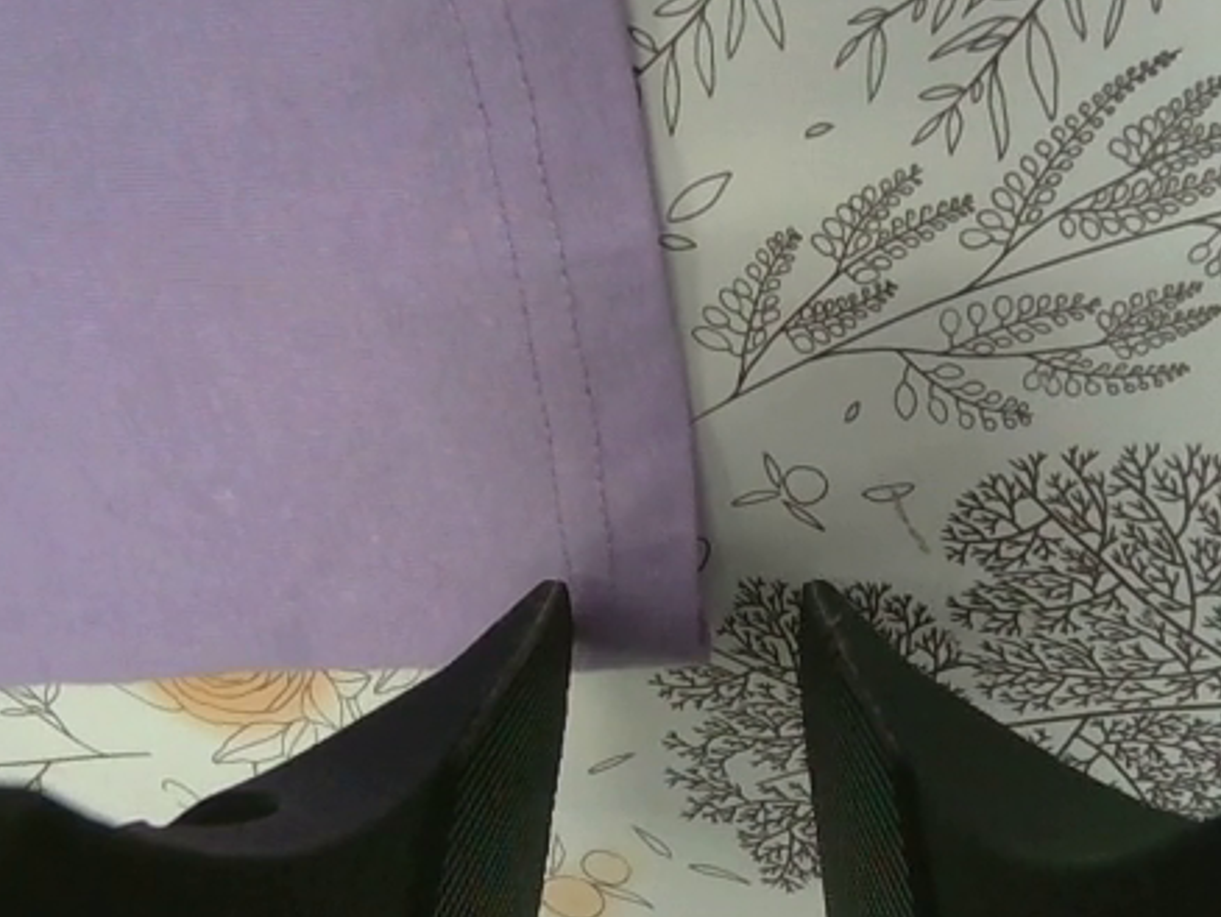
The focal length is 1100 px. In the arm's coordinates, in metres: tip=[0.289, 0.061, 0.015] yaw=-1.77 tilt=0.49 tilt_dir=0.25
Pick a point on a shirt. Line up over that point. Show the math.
Shirt: at (165, 204)
Spot straight below the gripper: (690, 589)
Gap right in the image ≈ -0.072 m
Gap up in the image ≈ 0.051 m
Image right, in the arm's axes = (cos(yaw), sin(yaw)) = (cos(-1.77), sin(-1.77)) = (-0.198, -0.980)
Image up, in the arm's axes = (-sin(yaw), cos(yaw)) = (0.980, -0.198)
Move = gap right * image right + gap up * image up = -0.072 * (-0.198, -0.980) + 0.051 * (0.980, -0.198) = (0.064, 0.060) m
Goal = tip + move = (0.289, 0.061) + (0.064, 0.060) = (0.353, 0.121) m
Distance to move = sqrt(0.064^2 + 0.060^2) = 0.088 m
Already lined up (within 0.02 m)? 0.088 >= 0.02, so no
